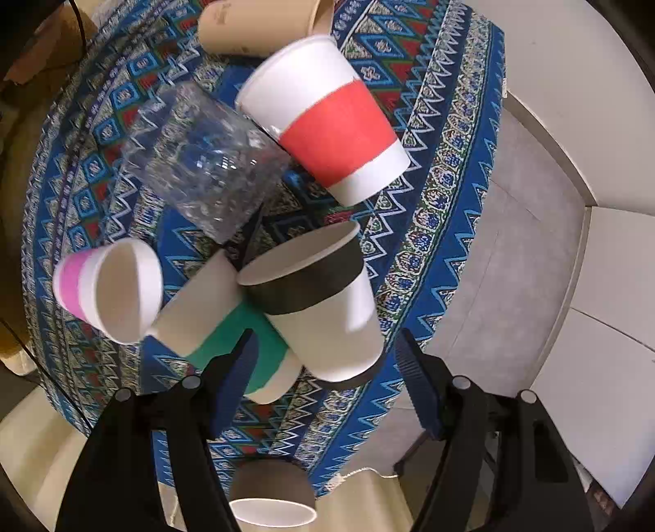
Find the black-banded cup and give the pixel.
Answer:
(319, 303)

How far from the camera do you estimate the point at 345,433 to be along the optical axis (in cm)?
21.1

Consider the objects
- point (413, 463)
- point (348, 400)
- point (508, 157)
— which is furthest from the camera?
point (413, 463)

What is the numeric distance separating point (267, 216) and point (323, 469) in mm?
272

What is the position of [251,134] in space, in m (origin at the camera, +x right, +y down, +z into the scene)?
(-0.034, -0.065, 0.103)

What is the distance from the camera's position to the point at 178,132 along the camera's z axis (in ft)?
0.345

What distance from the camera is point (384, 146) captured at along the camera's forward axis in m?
0.102

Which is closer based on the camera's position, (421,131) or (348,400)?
(421,131)

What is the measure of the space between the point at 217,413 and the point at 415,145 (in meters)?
0.190

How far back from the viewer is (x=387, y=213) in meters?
0.165

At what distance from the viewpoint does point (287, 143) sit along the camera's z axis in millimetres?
102

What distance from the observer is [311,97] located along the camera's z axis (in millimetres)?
86

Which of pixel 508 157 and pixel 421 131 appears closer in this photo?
pixel 421 131

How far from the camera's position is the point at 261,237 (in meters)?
0.160

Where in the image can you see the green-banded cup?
(229, 327)

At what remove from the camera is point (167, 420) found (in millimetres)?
50

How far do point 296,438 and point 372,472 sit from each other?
3.173 feet

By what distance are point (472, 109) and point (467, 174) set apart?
0.206 ft

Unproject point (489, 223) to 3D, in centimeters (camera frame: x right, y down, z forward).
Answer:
(51.6, -15.1, 65.3)
